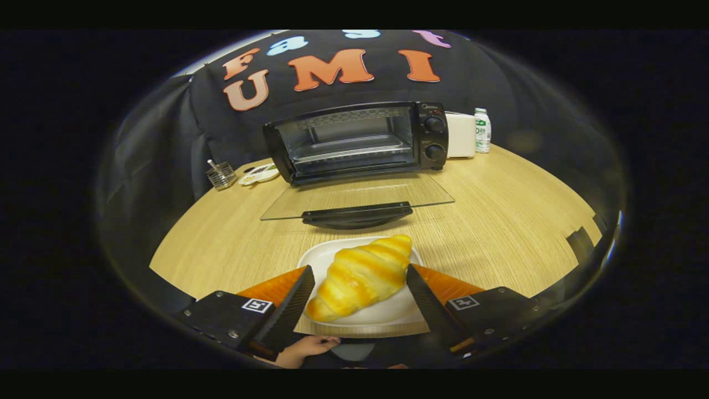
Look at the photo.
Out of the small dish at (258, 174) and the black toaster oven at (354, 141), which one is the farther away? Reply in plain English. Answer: That would be the small dish.
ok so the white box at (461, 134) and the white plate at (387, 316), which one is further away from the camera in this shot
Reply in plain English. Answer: Farther: the white box
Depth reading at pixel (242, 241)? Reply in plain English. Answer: I'd estimate 28.6 cm.
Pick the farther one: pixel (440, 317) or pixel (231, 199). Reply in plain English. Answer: It's pixel (231, 199).
